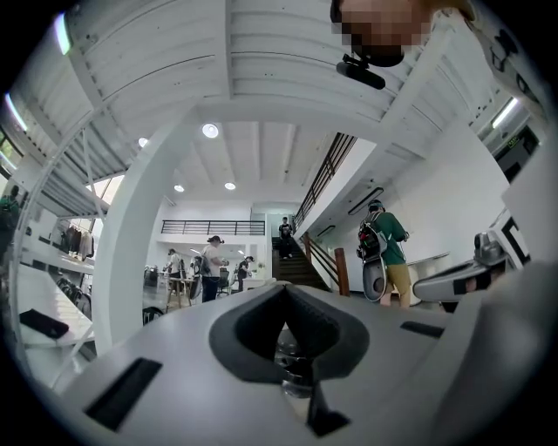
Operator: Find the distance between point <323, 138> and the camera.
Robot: Approximately 497.7 cm
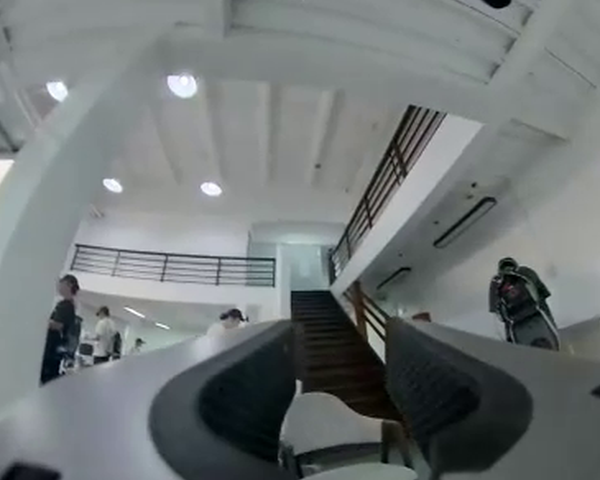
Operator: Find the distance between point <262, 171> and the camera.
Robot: Approximately 717.7 cm
